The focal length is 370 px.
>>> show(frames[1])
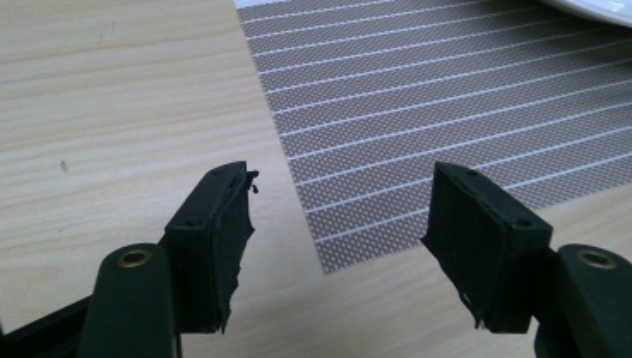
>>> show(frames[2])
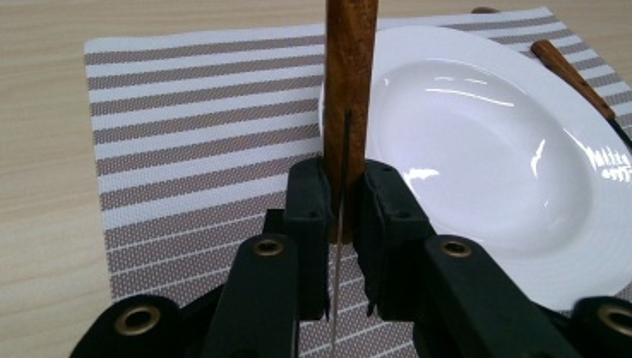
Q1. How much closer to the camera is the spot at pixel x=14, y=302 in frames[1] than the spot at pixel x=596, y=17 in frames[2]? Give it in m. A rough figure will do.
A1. 0.29 m

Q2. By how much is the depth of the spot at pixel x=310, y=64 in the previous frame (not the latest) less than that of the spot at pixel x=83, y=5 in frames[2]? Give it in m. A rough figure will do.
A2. 0.09 m

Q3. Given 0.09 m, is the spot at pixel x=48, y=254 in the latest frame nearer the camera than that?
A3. nope

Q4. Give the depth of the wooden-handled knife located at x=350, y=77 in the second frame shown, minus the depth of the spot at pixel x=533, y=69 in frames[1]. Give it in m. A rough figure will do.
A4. -0.11 m

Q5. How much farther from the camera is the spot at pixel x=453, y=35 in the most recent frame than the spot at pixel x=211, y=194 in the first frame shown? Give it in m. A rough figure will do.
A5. 0.20 m

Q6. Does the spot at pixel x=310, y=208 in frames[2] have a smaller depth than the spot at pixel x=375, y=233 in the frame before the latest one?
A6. yep

